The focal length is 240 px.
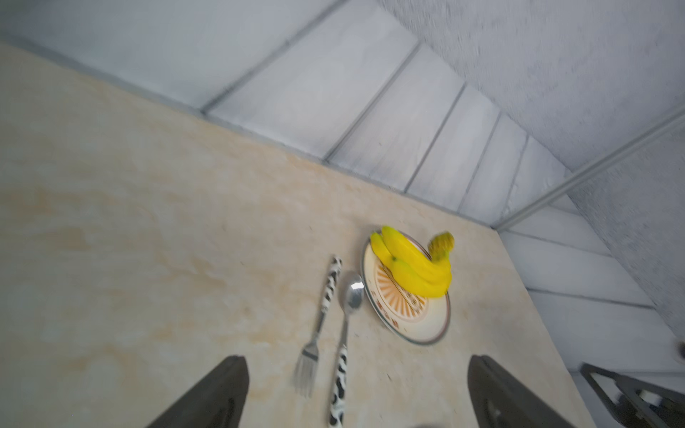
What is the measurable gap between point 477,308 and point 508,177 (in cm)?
37.2

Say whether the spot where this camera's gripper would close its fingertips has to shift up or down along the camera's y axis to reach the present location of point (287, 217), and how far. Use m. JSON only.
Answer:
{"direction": "up", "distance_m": 0.061}

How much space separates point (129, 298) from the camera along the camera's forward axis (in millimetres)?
227

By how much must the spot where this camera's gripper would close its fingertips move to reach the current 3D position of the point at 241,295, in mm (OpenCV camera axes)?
(-127, 27, 186)

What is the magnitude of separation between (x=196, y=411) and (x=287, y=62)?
38.8 centimetres

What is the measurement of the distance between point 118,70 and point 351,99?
314 mm

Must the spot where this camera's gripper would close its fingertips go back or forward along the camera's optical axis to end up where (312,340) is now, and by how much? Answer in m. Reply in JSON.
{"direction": "forward", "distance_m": 0.199}

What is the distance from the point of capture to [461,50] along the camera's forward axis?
454 mm

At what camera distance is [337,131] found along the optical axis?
448 mm

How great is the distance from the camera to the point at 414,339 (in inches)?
14.50

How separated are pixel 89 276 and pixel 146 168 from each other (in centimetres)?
13.6

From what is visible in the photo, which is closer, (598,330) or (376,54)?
(376,54)

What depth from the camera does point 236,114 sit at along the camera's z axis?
37.7 cm

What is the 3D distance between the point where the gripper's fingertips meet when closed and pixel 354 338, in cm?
25.3

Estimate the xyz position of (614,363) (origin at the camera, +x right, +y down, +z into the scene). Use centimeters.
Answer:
(63.6, 30.9, 57.2)

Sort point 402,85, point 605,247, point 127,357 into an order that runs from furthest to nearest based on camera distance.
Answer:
1. point 605,247
2. point 402,85
3. point 127,357

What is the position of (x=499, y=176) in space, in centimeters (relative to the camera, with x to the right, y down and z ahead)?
(41.7, -12.7, 66.7)

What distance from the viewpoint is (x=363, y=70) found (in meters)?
0.384

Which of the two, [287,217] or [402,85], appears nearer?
[287,217]

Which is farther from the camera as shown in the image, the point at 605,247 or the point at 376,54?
the point at 605,247

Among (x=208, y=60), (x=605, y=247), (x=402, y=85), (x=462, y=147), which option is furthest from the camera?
(x=605, y=247)

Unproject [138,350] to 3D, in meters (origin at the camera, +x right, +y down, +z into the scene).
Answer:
(-0.188, 0.104, 0.212)

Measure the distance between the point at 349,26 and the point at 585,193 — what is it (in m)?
0.782

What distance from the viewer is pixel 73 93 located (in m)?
0.298

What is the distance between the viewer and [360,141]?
1.566ft

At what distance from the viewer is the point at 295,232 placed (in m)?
0.369

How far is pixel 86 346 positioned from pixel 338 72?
0.414 meters
